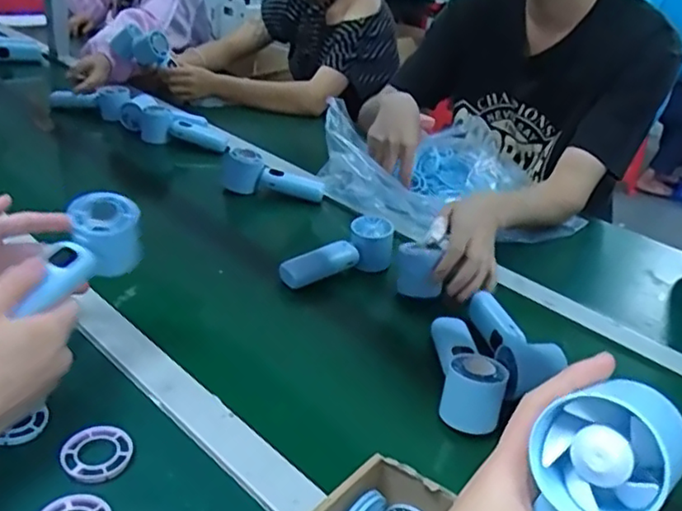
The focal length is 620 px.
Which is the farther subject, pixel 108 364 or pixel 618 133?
pixel 618 133

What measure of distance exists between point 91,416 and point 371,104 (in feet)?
2.715

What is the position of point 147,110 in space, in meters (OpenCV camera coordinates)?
(-0.339, -0.254, 1.092)

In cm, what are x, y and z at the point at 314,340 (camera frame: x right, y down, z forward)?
(-3.4, 11.0, 80.4)

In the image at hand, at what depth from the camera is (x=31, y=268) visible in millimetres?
488

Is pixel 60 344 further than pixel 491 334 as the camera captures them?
No

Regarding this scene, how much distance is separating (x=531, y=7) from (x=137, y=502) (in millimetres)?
970

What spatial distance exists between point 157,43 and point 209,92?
0.461ft

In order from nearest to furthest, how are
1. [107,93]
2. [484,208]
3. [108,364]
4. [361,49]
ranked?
[108,364]
[484,208]
[107,93]
[361,49]

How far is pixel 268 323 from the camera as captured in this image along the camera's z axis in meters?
0.783

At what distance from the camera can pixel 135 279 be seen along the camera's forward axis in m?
0.703

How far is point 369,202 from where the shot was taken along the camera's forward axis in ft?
3.101

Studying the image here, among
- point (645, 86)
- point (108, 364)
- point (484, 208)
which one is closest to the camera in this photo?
point (108, 364)

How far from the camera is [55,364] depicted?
1.502 feet

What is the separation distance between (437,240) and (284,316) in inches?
8.50

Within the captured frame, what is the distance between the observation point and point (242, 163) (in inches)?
37.26

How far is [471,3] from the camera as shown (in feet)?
3.803

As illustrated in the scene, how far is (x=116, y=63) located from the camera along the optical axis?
4.199 feet

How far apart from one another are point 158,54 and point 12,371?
92.5cm

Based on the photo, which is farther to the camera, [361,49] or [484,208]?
[361,49]

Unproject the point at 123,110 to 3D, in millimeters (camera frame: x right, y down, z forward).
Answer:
(-385, -257, 1105)

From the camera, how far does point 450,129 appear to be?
1152mm

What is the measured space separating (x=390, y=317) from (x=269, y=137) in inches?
31.36
